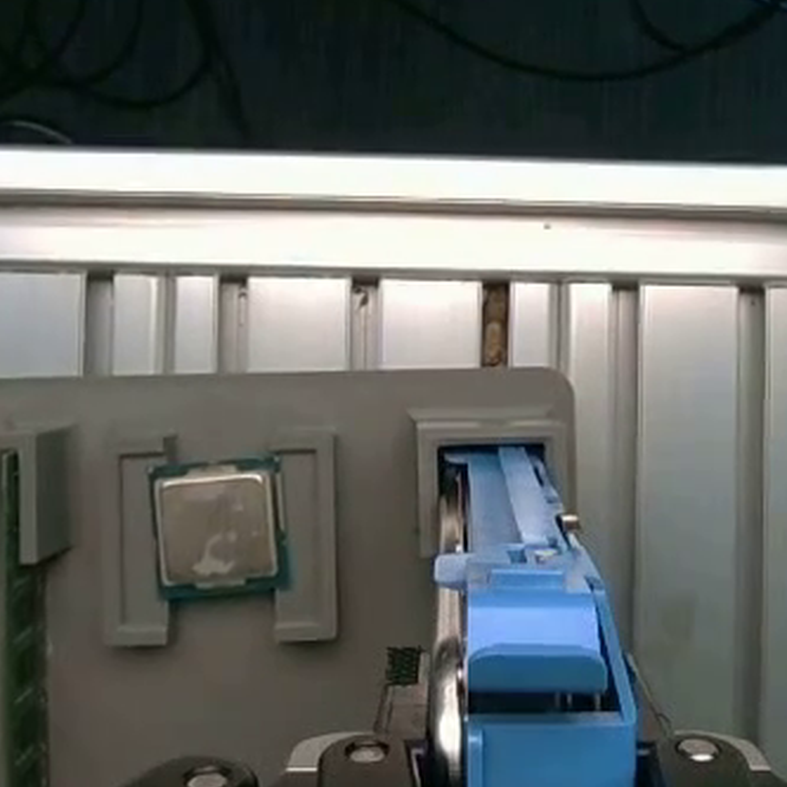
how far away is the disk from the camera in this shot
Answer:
11.5 cm
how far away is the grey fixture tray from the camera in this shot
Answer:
26.7 cm
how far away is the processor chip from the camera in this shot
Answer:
26.0 cm
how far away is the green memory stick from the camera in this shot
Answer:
25.2 cm
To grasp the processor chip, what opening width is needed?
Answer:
3.6 cm
